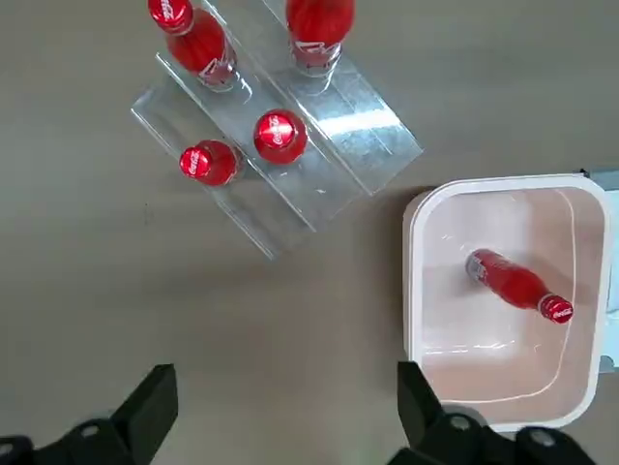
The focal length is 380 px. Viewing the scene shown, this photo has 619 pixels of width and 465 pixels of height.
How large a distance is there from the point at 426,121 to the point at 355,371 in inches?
16.11

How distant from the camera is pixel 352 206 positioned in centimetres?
56.8

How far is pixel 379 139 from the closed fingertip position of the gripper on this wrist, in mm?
318

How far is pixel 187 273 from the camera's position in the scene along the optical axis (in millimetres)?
581

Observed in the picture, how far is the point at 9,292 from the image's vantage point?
0.58 metres

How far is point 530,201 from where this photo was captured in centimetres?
55.3

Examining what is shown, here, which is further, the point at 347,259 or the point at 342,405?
the point at 342,405

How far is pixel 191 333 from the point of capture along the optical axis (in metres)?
0.60

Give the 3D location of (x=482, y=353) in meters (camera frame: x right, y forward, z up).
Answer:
(0.280, 0.609, -0.194)

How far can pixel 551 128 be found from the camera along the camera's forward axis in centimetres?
54.6

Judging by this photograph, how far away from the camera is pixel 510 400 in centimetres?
52.5

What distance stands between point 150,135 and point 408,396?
1.745ft

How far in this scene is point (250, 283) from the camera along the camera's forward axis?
0.59 metres

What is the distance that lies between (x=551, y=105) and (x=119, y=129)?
62.6 centimetres

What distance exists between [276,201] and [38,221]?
36.0 cm

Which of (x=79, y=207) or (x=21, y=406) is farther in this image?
(x=21, y=406)

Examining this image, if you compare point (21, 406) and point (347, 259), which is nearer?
point (347, 259)

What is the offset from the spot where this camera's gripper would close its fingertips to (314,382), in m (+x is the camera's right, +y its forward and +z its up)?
(0.015, 0.467, -0.192)

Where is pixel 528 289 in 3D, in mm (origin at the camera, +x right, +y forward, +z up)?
(267, 456, -67)

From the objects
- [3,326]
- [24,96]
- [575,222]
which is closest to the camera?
[575,222]

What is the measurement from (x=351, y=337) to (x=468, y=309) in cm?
19.3

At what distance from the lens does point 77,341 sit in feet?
1.96

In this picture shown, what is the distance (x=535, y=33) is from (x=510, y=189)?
10.31 inches

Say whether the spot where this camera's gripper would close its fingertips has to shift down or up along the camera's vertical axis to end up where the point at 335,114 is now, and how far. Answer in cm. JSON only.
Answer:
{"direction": "up", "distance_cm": 18.8}

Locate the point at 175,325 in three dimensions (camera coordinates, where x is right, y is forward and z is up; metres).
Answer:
(-0.216, 0.598, -0.147)

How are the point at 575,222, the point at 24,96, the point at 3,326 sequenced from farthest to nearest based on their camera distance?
1. the point at 3,326
2. the point at 24,96
3. the point at 575,222

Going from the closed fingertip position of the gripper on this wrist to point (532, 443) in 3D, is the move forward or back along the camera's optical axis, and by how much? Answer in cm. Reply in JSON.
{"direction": "back", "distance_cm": 6.8}
